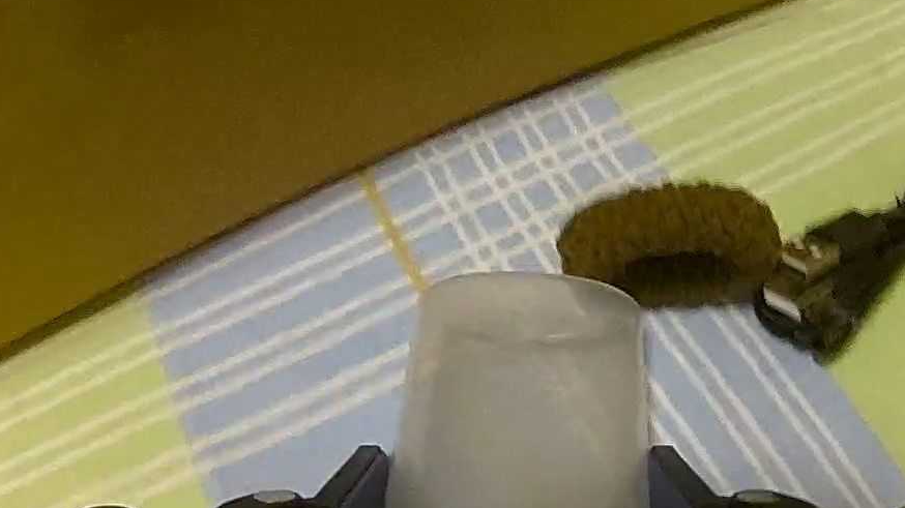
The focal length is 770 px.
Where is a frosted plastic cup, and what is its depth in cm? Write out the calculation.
Location: (516, 449)
Opposite edges: (396, 448), (645, 464)
Span in pixels = √((645 − 396)² + (464 − 448)²) = 250 px
True span ≈ 4.6 cm
Distance from the camera = focal length × true span / span in pixels = 770 × 4.6 / 250 = 14.2 cm
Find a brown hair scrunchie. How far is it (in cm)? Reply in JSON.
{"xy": [671, 240], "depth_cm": 16.6}
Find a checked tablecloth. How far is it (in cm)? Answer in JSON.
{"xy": [904, 106], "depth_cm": 22.6}
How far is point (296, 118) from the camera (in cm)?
17.6
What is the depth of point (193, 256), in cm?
19.7
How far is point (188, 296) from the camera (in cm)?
19.0
